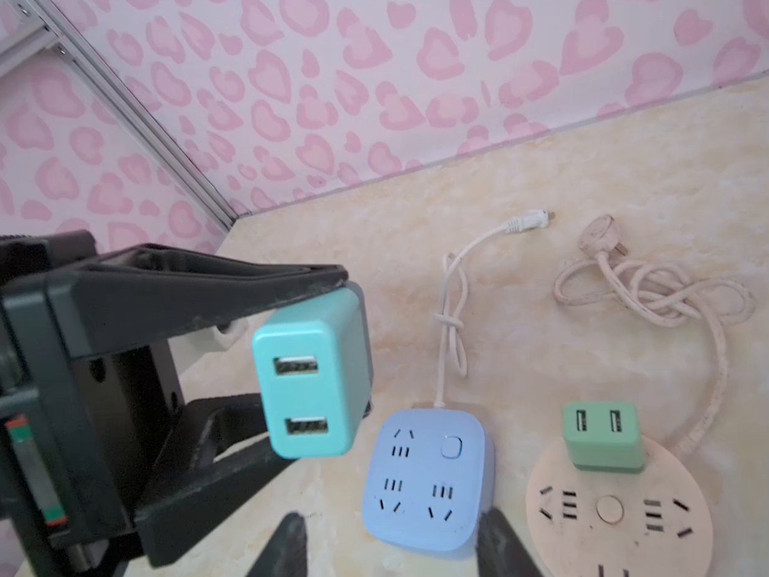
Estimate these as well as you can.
Which vertical edge of the frame is not the closest one to the green charger, left or right?
Answer:
left
If pixel size alone were used to judge real size, would that method overestimate or underestimate the teal plug relative to the round pink strip at column 620, row 529?
Answer:
overestimate
Are both of these false from the camera's view: 'the green charger is right of the gripper' and 'the gripper is left of the green charger'?
Answer:
no
Sweeping across the picture rightward, which of the blue strip at column 425, row 486 or the round pink strip at column 620, row 529 gets touched first?
Answer:
the blue strip
Do you agree or disagree: the gripper isn't to the right of the round pink strip at column 620, row 529 in the wrist camera image.
Answer:
agree
If the image is covered over from the top downward, is the teal plug hidden before the blue strip at column 425, row 486?
Answer:
yes
